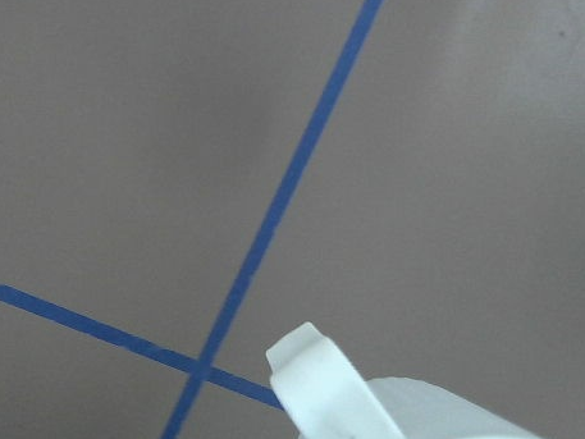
From where this photo was taken, how far away is the spot at pixel (397, 228)?
A: 23.8 inches
B: 6.0 inches
C: 15.0 inches
D: 9.5 inches
C
I'm wondering how far the spot at pixel (397, 228) is from the spot at pixel (506, 13).
A: 1.7 inches
B: 3.2 inches
C: 10.9 inches
D: 5.9 inches
D
what's the real distance the spot at pixel (59, 68) to the spot at pixel (460, 260)
A: 10.7 inches
B: 5.8 inches
A
